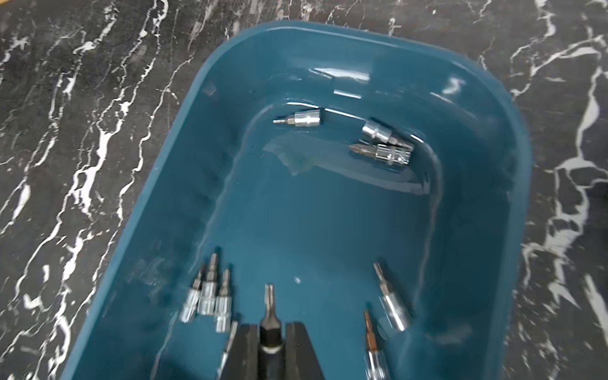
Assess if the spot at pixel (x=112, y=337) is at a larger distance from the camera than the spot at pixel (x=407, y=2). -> no
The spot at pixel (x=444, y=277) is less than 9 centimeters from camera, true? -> no
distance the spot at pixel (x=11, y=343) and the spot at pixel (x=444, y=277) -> 29.5 centimeters
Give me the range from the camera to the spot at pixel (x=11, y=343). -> 20.7 centimeters
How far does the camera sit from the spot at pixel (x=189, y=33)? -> 25.6 centimeters
